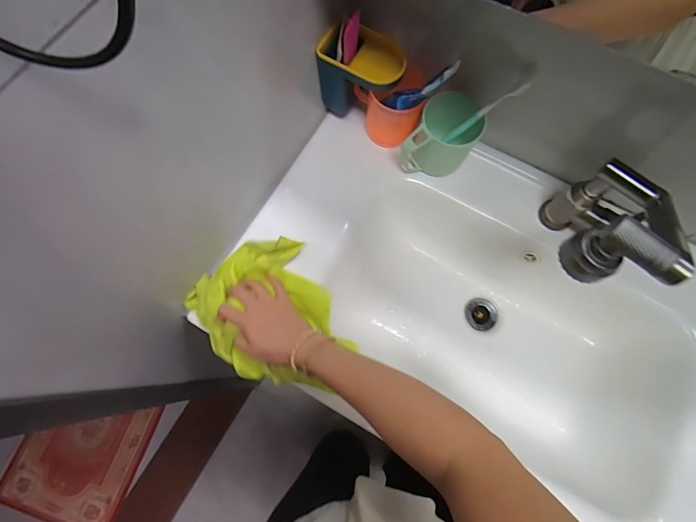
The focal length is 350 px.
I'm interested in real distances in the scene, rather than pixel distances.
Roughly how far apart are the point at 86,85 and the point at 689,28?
31.55 inches

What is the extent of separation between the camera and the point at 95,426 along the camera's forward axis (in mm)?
1150

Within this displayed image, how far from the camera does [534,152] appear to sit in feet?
1.867

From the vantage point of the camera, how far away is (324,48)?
1.534 ft

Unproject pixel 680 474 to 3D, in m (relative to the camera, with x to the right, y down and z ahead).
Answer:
(0.511, 0.328, 0.541)

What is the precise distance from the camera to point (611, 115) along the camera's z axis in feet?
1.616

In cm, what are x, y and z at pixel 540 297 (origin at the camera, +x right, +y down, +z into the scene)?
(34.5, 6.5, 63.1)

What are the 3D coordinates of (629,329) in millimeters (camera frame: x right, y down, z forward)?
(449, 109, 561)

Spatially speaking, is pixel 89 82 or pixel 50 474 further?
pixel 50 474

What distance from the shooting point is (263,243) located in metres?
0.514

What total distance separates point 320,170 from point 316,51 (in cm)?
16.2

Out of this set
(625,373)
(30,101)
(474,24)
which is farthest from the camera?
(625,373)

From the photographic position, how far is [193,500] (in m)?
1.139

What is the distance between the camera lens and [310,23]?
0.434 meters

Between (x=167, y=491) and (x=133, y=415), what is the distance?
26.9cm

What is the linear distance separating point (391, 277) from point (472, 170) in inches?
8.75

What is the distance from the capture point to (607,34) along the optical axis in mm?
504

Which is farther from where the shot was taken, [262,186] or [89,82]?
[262,186]

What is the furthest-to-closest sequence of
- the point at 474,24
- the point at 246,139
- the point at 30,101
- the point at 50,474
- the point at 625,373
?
1. the point at 50,474
2. the point at 625,373
3. the point at 474,24
4. the point at 246,139
5. the point at 30,101

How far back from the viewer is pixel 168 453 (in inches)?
45.46

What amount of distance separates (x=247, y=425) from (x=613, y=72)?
132.8cm

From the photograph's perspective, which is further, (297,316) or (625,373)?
(625,373)

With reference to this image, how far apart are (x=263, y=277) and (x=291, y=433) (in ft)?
3.289
